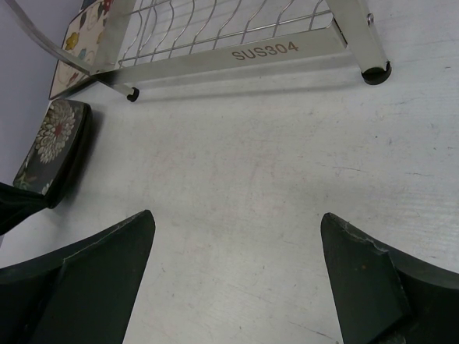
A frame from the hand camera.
gripper to the steel dish rack seen at (160, 36): go left or go right?
From what I can see, left.
Quick check: fingertips to the steel dish rack seen at (160, 36), along the approach axis, how far?
Around 411 millimeters to go.
